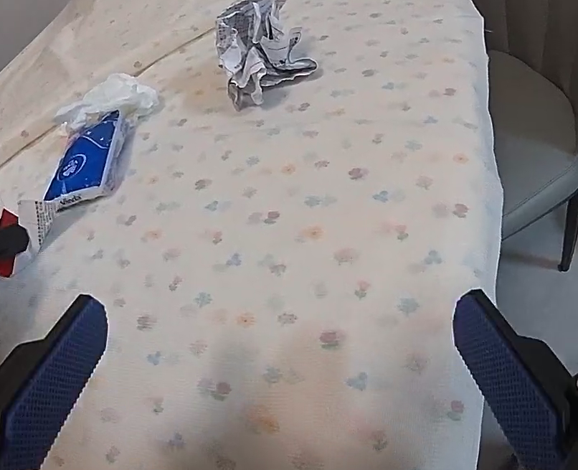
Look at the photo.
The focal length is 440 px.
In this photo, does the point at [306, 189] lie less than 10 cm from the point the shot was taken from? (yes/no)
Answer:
no
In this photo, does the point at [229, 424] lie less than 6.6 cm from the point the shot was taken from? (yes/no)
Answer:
no
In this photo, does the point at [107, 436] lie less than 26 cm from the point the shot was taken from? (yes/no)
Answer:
yes
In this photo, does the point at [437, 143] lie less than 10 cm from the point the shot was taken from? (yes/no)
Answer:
no
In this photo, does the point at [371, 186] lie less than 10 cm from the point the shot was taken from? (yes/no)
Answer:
no
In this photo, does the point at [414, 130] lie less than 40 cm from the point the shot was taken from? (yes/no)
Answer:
yes
